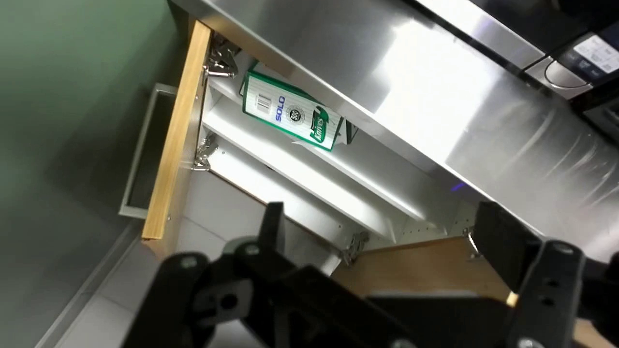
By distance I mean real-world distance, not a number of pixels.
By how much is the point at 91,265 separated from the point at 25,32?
0.766 metres

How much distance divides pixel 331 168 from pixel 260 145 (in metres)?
0.192

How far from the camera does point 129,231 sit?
1020 mm

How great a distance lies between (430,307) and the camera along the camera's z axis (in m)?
0.091

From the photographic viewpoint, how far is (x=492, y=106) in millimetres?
518

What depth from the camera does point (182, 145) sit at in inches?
15.22

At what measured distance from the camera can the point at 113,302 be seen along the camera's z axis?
1.054 metres

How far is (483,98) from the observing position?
51.8 centimetres

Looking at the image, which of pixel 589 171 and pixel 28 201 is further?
pixel 589 171

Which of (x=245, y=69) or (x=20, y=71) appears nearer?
(x=20, y=71)

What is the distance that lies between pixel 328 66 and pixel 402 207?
0.389 metres

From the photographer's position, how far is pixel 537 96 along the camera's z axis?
55.4 cm

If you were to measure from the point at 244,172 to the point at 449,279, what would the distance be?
2.429 feet

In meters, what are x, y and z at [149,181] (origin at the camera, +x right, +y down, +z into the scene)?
(-0.192, 0.006, 0.418)

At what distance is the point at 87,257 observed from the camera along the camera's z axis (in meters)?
0.815

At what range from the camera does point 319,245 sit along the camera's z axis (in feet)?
4.226

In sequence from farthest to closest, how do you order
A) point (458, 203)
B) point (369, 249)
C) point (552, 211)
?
point (369, 249) → point (458, 203) → point (552, 211)

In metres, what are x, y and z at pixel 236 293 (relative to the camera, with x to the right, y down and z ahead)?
(-0.024, 0.038, 0.114)

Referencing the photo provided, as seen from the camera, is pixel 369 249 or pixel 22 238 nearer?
pixel 22 238

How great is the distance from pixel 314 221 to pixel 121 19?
871 millimetres

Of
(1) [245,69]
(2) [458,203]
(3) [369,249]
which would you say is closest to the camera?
(1) [245,69]

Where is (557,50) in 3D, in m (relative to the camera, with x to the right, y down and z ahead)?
(0.333, -0.169, 0.482)

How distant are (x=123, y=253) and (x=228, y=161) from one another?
42.2 centimetres
